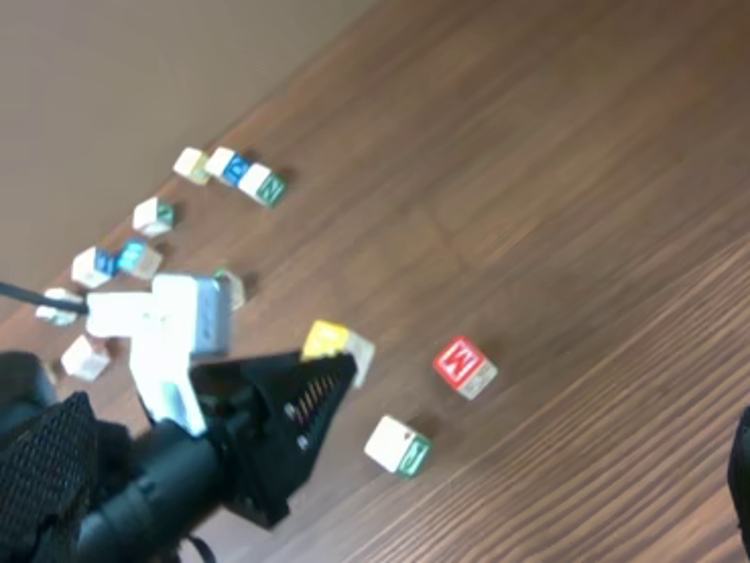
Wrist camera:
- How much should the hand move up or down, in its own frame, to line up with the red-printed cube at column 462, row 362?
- down: 23.9 cm
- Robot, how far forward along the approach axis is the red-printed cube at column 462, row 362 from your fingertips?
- 31.6 cm
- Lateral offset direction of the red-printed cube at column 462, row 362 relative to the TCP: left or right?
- right
